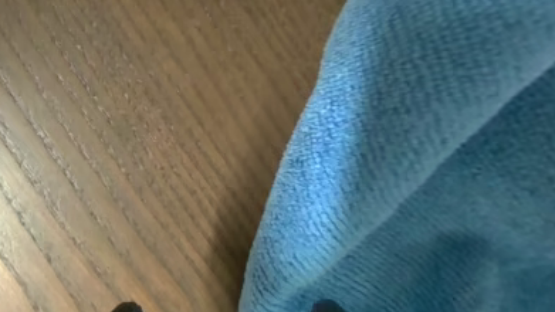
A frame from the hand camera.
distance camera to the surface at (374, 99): 10.5 centimeters.
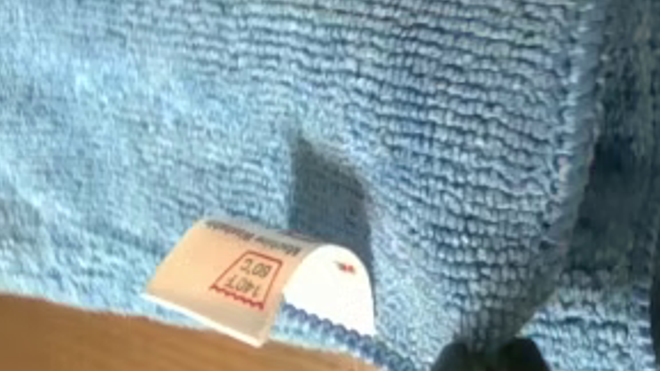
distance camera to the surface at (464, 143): 9.6 centimeters.
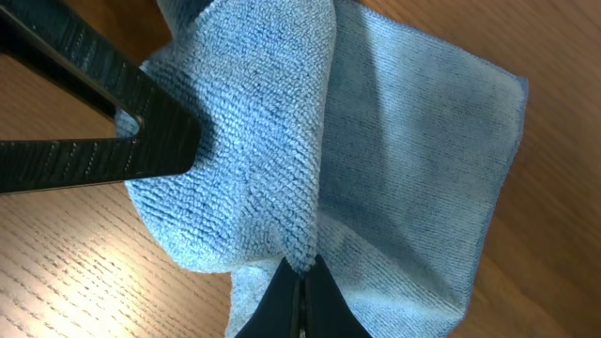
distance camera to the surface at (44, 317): 16.3 centimeters.
